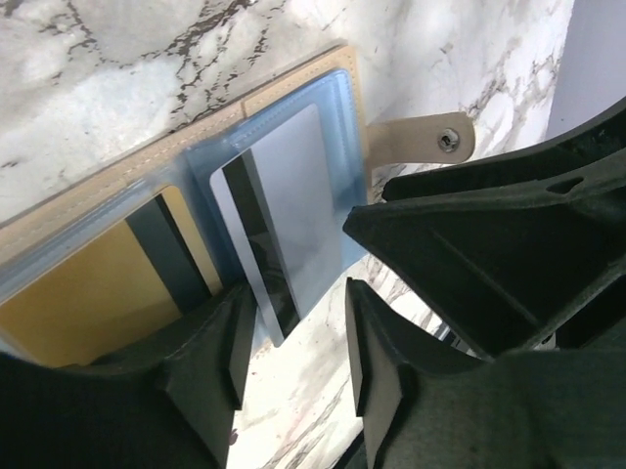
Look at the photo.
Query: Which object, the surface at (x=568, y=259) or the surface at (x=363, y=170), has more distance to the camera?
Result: The surface at (x=363, y=170) lies farther out.
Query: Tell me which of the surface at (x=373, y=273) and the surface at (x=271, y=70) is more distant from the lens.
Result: The surface at (x=373, y=273) is the farther one.
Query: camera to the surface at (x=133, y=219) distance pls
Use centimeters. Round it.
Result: It's roughly 11 centimetres from the lens.
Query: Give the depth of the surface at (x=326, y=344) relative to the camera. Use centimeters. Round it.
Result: Roughly 22 centimetres.
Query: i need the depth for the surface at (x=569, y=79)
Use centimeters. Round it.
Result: Close to 42 centimetres.
